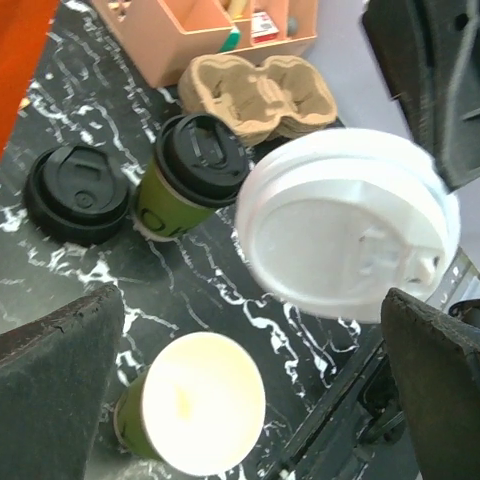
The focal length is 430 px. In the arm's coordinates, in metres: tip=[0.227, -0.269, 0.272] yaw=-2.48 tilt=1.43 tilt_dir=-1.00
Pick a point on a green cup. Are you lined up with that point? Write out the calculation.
Green cup: pixel (196, 172)
Spot straight below the gripper: (72, 405)
Error right in the picture ≈ 0.031 m
Error up in the picture ≈ 0.158 m
Picture right, in the arm's axes = (cos(yaw), sin(yaw)) = (cos(-2.48), sin(-2.48)) = (-0.789, -0.614)
Picture up, in the arm's axes = (-sin(yaw), cos(yaw)) = (0.614, -0.789)
Move = error right × picture right + error up × picture up = 0.031 × (-0.789, -0.614) + 0.158 × (0.614, -0.789) = (0.073, -0.144) m
New position = tip + move = (0.227, -0.269) + (0.073, -0.144) = (0.300, -0.413) m
Distance to move = √(0.073² + (-0.144)²) = 0.161 m
Lined up (within 0.02 m)? 0.161 ≥ 0.02, so no
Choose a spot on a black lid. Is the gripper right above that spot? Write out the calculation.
Black lid: pixel (76, 187)
Spot straight below the gripper: (72, 405)
Error right in the picture ≈ -0.042 m
Error up in the picture ≈ 0.168 m
Picture right, in the arm's axes = (cos(yaw), sin(yaw)) = (cos(-2.48), sin(-2.48)) = (-0.789, -0.614)
Picture up, in the arm's axes = (-sin(yaw), cos(yaw)) = (0.614, -0.789)
Move = error right × picture right + error up × picture up = -0.042 × (-0.789, -0.614) + 0.168 × (0.614, -0.789) = (0.136, -0.107) m
New position = tip + move = (0.227, -0.269) + (0.136, -0.107) = (0.363, -0.376) m
Distance to move = √(0.136² + (-0.107)²) = 0.173 m
Lined up (within 0.02 m)? 0.173 ≥ 0.02, so no
